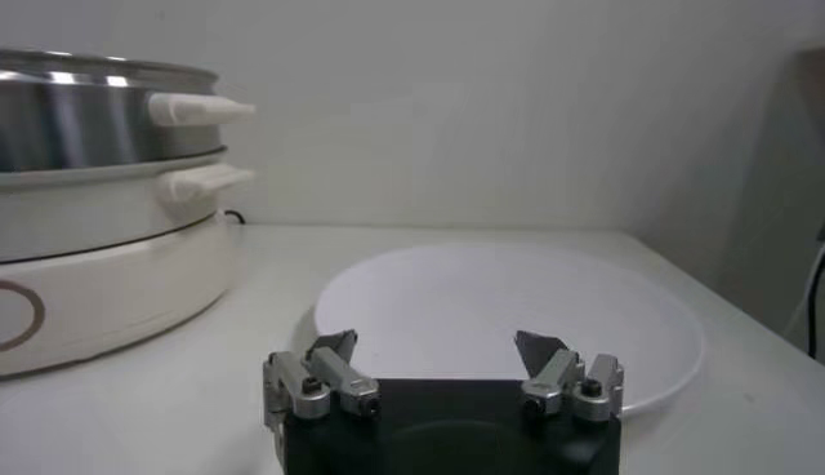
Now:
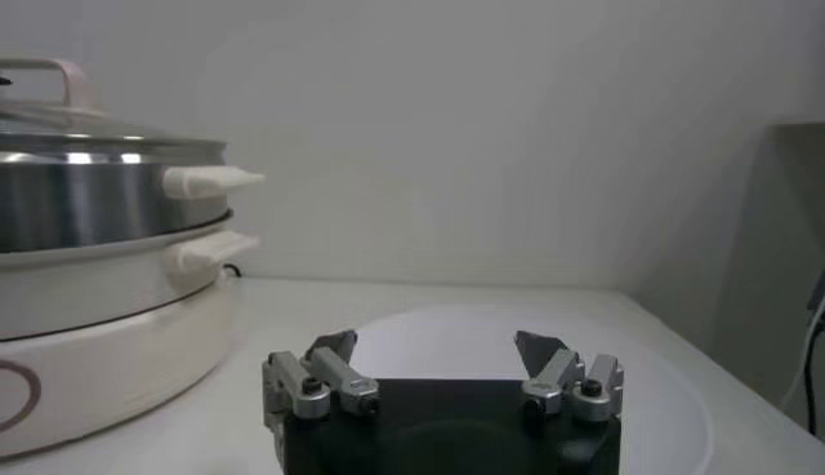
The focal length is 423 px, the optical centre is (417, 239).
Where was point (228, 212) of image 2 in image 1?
[222, 147]
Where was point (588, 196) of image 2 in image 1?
[593, 135]
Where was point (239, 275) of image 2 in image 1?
[242, 222]
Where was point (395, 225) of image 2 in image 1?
[396, 169]
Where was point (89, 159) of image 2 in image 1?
[73, 79]
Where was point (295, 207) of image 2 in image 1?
[295, 153]
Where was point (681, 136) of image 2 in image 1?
[692, 68]
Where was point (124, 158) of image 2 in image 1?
[109, 80]
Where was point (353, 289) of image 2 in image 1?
[356, 234]
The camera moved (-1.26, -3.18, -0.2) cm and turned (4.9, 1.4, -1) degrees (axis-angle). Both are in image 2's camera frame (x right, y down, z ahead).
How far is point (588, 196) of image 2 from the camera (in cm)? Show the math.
Same point in image 1: (593, 135)
Lens distortion: small
Without the rotation = (593, 135) rotated by (-4.9, -1.4, 1) degrees = (580, 176)
Shift in y = 176 - 196 = -20 px
Pixels from centre = 176 - 239 = -63 px
Depth = (focal length * move down - pixels from centre * move ahead) / shift = (423 * (-3.18) - (-63) * (-0.2)) / (-20) = (-1345.14 - 12.6) / (-20) = -1357.74 / (-20) = 67.9 cm
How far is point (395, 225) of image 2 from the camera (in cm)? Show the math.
Same point in image 1: (396, 169)
Lens distortion: small
Without the rotation = (396, 169) rotated by (-4.9, -1.4, 1) degrees = (387, 205)
Shift in y = 205 - 225 = -20 px
Pixels from centre = 205 - 239 = -34 px
Depth = (focal length * move down - pixels from centre * move ahead) / shift = (423 * (-3.18) - (-34) * (-0.2)) / (-20) = (-1345.14 - 6.8) / (-20) = -1351.94 / (-20) = 67.6 cm
